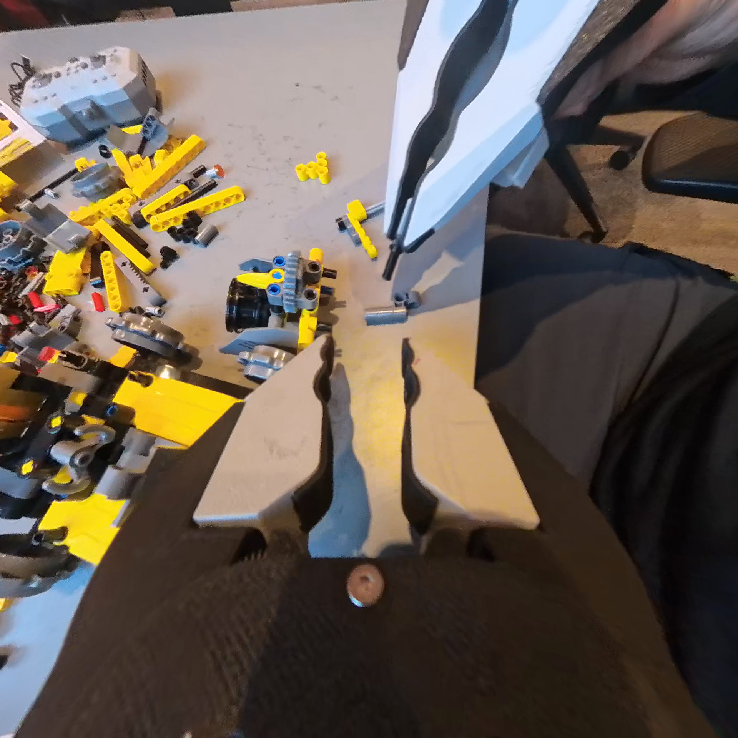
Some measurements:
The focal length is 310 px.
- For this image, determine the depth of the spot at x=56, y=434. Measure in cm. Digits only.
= 10.8
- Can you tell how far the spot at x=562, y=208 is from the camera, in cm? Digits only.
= 99.7
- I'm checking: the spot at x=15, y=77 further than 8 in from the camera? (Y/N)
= Y
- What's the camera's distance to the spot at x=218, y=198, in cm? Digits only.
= 22.6
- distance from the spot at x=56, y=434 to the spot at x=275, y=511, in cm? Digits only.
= 10.0
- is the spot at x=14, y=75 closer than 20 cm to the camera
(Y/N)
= N
